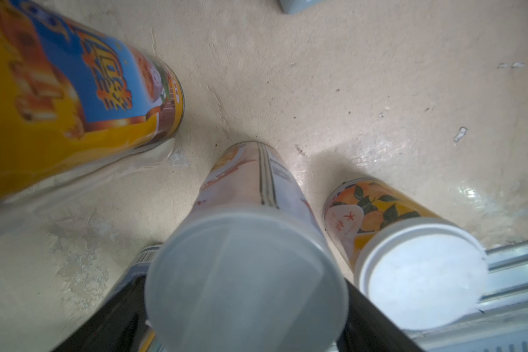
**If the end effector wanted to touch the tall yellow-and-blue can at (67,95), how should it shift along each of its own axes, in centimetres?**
left by 5.4 cm, up by 7.9 cm, forward by 0.4 cm

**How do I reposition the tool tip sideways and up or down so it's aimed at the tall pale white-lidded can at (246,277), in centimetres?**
right by 0.1 cm, up by 3.4 cm

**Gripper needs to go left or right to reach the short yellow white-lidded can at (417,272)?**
right

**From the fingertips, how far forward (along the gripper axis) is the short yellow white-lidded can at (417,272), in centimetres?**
about 1.1 cm

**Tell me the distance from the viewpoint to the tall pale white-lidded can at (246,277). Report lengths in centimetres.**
about 6.1 cm

